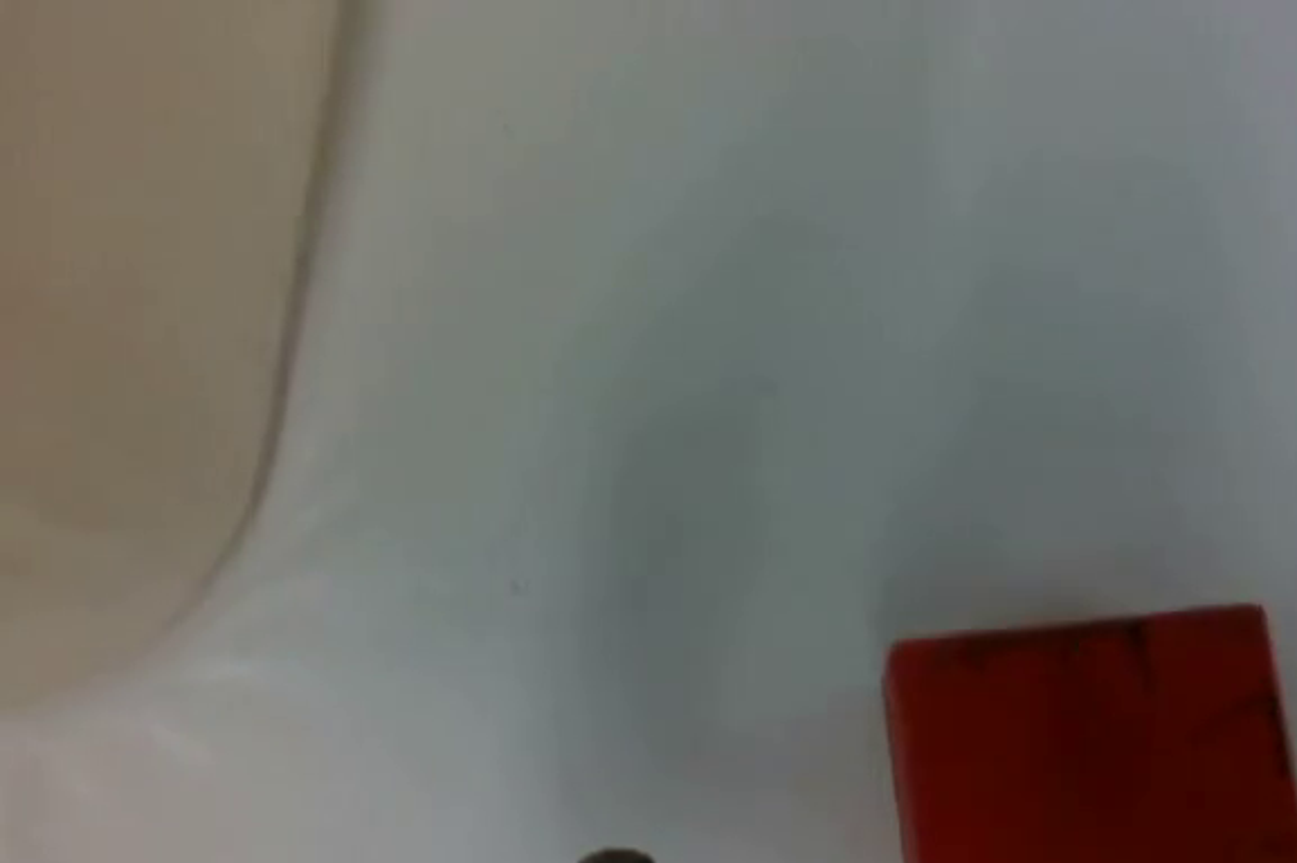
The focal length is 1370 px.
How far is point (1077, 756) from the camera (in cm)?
17.7
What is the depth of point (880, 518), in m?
0.238
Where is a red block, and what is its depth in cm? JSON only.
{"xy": [1107, 843], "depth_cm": 17.4}
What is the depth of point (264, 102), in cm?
24.4
